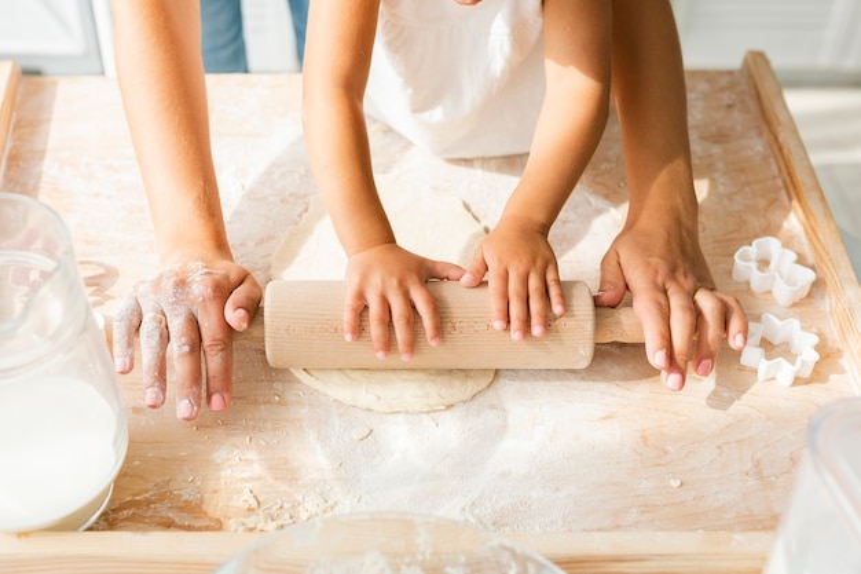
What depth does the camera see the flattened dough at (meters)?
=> 1.28 metres
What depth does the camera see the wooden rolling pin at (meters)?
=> 1.13 metres
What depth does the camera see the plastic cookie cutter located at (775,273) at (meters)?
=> 1.22 metres
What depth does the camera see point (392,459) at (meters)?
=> 1.10 metres
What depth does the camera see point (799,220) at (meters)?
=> 1.30 metres
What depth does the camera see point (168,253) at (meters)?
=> 1.20 metres
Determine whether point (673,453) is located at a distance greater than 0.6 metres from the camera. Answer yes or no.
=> yes
